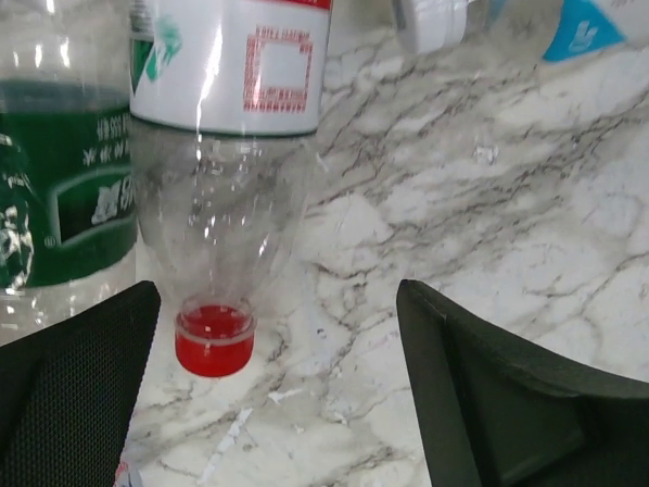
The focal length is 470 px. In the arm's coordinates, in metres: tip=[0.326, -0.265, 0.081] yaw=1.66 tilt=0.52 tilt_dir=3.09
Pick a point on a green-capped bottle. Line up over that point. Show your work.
Green-capped bottle: at (12, 33)
Going straight down, the gripper lands at: (269, 221)
Offset right in the picture ≈ -0.094 m
Offset up in the picture ≈ 0.078 m
Picture right, in the arm's axes = (cos(yaw), sin(yaw)) = (cos(1.66), sin(1.66)) = (-0.089, 0.996)
Picture up, in the arm's axes = (-sin(yaw), cos(yaw)) = (-0.996, -0.089)
Move = offset right × picture right + offset up × picture up = -0.094 × (-0.089, 0.996) + 0.078 × (-0.996, -0.089) = (-0.069, -0.101) m
New position = tip + move = (0.326, -0.265) + (-0.069, -0.101) = (0.257, -0.366) m
Length of the move = √((-0.069)² + (-0.101)²) = 0.122 m
Already lined up (within 0.02 m)? 0.122 ≥ 0.02, so no
